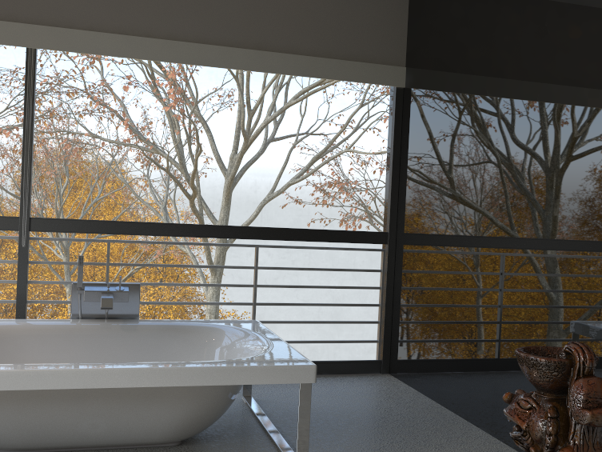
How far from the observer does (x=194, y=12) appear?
4920 millimetres

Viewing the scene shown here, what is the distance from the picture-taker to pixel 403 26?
5.33m

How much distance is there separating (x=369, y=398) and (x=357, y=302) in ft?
8.77

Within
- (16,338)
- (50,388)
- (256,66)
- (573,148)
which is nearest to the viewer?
(50,388)

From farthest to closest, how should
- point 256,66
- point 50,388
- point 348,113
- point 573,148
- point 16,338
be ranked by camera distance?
point 348,113, point 256,66, point 16,338, point 573,148, point 50,388

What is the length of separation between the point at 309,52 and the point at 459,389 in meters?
2.57

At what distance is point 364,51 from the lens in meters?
5.26

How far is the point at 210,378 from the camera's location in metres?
3.13

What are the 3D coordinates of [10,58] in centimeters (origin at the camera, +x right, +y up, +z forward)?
(-267, 154, 659)

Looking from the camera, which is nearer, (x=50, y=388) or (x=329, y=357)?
(x=50, y=388)

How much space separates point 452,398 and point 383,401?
1.51 feet

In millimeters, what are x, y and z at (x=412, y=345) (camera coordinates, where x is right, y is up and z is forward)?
(791, -848, 5024)

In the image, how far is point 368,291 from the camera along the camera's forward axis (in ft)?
24.1

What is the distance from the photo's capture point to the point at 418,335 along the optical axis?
4929 millimetres

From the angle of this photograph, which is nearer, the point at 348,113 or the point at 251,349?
the point at 251,349

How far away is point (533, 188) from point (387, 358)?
2179 millimetres

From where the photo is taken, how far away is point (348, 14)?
5.21 meters

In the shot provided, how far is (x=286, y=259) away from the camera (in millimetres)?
6948

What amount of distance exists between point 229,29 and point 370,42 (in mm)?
1054

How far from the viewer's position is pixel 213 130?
6860 mm

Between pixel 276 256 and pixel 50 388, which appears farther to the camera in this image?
pixel 276 256

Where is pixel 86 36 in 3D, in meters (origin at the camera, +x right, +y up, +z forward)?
(-1.42, 1.25, 4.73)

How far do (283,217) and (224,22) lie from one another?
2424 mm
